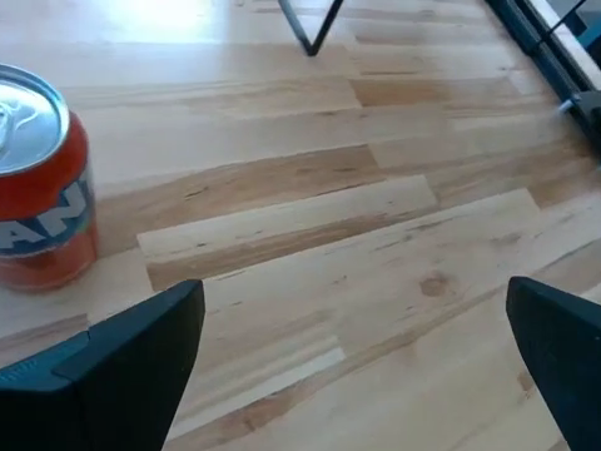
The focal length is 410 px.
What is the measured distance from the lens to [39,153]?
163 millimetres

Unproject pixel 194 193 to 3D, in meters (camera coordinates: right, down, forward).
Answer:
(-0.080, -0.024, 0.314)

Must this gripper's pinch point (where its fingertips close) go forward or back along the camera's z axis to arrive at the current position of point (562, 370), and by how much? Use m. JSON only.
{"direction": "back", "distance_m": 0.027}

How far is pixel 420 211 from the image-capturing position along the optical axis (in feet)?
1.28

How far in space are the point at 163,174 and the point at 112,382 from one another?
10.25 inches

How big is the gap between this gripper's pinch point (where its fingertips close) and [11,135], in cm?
14.9

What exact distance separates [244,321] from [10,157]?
17.1 centimetres

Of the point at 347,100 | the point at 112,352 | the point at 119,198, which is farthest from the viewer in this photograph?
the point at 347,100

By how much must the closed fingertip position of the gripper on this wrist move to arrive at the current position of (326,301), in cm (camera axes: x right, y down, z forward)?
(0.5, 3.8, 20.3)

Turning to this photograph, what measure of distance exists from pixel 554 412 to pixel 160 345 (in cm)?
8.7

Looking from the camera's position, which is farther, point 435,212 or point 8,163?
point 435,212

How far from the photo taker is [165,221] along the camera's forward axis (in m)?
0.30

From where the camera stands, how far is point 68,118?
0.17 meters

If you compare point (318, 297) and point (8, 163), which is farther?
point (318, 297)

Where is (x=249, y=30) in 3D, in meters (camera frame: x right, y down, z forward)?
(-0.051, -0.199, 0.418)

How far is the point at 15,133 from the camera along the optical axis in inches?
6.42

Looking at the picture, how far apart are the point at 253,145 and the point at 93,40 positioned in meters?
0.16

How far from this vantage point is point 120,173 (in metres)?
0.30

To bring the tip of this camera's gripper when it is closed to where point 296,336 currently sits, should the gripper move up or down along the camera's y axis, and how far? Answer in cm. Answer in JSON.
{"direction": "down", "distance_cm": 6.0}

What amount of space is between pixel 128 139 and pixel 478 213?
340 mm

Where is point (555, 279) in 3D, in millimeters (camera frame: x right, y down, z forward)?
(271, 58, 415)

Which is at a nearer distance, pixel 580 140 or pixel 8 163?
pixel 8 163

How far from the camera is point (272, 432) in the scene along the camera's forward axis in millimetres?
257

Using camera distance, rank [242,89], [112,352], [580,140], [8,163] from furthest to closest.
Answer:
[580,140] → [242,89] → [8,163] → [112,352]

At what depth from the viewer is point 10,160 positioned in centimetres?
15.8

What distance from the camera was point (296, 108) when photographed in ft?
1.28

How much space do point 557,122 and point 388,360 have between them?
47.1 cm
